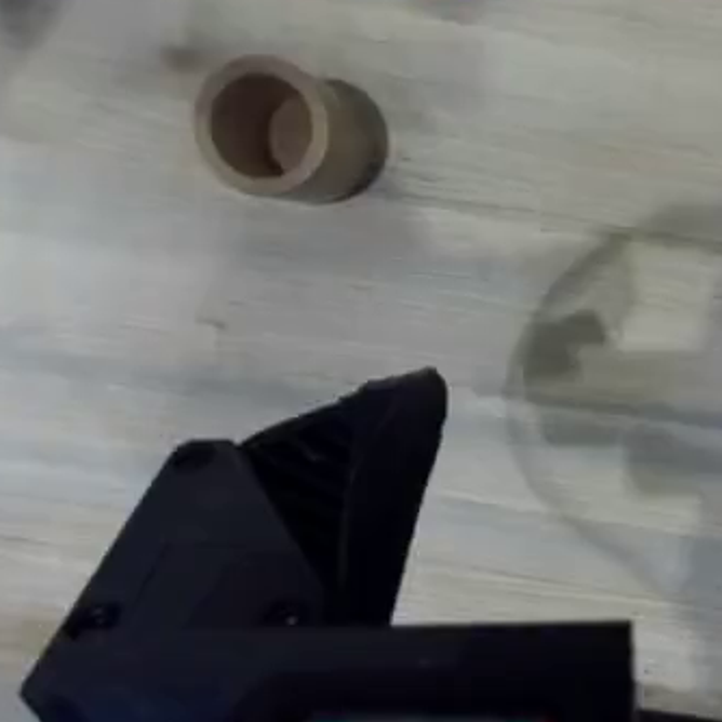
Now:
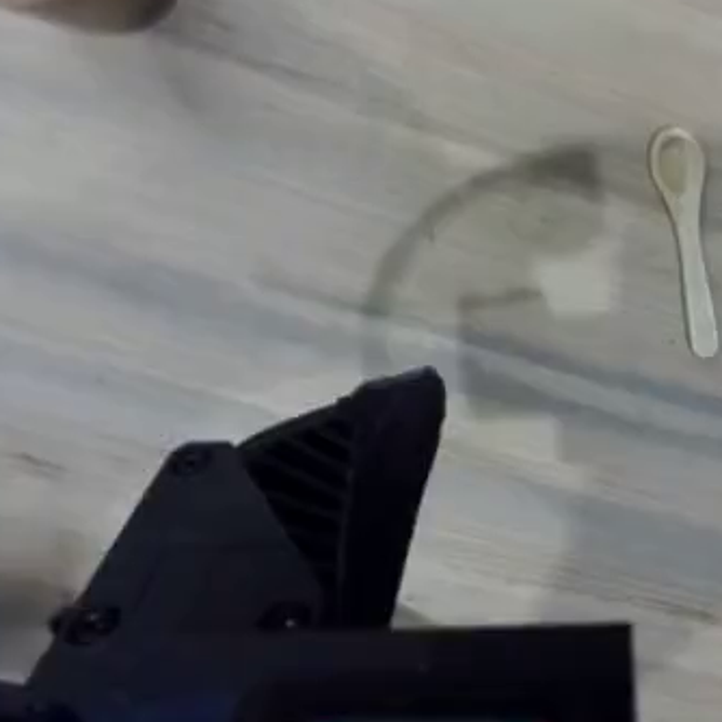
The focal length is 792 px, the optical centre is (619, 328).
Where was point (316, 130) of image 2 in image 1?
[507, 251]
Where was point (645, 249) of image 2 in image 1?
out of view
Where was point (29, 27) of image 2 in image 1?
[273, 207]
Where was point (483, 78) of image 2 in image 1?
[644, 180]
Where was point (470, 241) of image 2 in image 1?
[651, 326]
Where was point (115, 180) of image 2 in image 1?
[349, 322]
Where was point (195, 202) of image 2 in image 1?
[414, 329]
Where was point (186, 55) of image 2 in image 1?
[395, 207]
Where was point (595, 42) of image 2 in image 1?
out of view
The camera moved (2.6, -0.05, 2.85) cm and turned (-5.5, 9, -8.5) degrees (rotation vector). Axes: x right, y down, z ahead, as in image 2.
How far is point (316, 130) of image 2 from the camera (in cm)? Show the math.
In image 1: (507, 251)
Lens distortion: small
Without the rotation = (507, 251) rotated by (5.5, -9, 8.5) degrees = (393, 143)
Parallax in x = 393 - 316 = 77 px
Pixels from centre = 393 - 619 = -226 px
Depth = (focal length * move right - pixels from centre * move ahead) / parallax = (792 * 2.6 - (-226) * 2.85) / 77 = (2059.2 - (-644.1)) / 77 = 2703.3 / 77 = 35.1 cm
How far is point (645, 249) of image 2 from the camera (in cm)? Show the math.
In image 1: out of view, so can't triangulate
Depth by eye: about 37.8 cm
